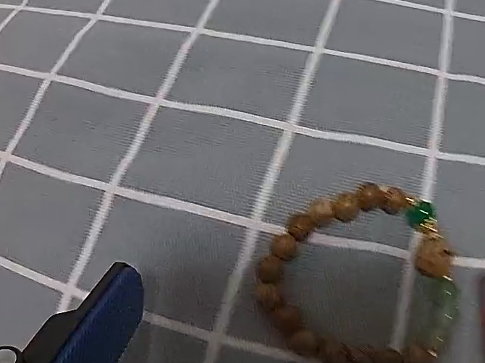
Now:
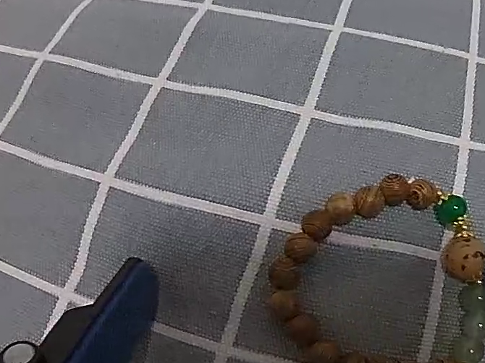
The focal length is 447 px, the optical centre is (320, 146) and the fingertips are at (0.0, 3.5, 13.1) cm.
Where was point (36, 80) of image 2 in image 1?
[44, 100]
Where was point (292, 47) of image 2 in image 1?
[277, 68]
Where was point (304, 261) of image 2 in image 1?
[289, 259]
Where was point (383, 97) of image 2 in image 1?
[359, 113]
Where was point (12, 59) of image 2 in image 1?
[20, 79]
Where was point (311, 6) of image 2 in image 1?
[294, 28]
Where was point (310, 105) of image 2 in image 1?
[293, 121]
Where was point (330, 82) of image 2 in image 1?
[311, 99]
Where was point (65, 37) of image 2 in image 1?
[70, 59]
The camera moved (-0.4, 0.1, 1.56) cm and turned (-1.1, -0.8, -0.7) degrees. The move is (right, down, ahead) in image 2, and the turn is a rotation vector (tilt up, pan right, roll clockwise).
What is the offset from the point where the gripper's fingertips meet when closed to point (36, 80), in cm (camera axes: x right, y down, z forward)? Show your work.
In image 1: (44, 100)
Lens distortion: large, but it mostly cancels out here
Without the rotation = (44, 100) rotated by (1.1, 0.8, 0.7) degrees = (53, 88)
Disparity in x = 53 − 36 = 17 px
Pixels from centre = 53 − 320 = -267 px
Depth = (focal length × move right − pixels from centre × move ahead) ÷ disparity = (447 × (-0.4) − (-267) × 1.56) ÷ 17 = (-178.8 − (-416.52)) ÷ 17 = 237.72 ÷ 17 = 14.0 cm
Right of the camera ≈ -10.5 cm
Down from the camera ≈ -2.5 cm
From the fingertips = (right, down, depth) − fingertips = (-10.5, -2.5, 14.0) − (0.0, 3.5, 13.1) = (-10.5, -6.0, 0.9) cm
Between the fingers? no
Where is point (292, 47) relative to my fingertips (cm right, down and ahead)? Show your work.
In image 1: (277, 68)
Lens distortion: too large to triangulate
Depth ≈ 14.8 cm
Right of the camera = (x − centre x) × depth ÷ focal length = (292 − 320) × 14.8 ÷ 447 = -0.9 cm
Down from the camera = (y − centre y) × depth ÷ focal length = (47 − 146) × 14.8 ÷ 447 = -3.3 cm
From the fingertips = (right, down, depth) − fingertips = (-0.9, -3.3, 14.8) − (0.0, 3.5, 13.1) = (-0.9, -6.8, 1.7) cm
Between the fingers? no
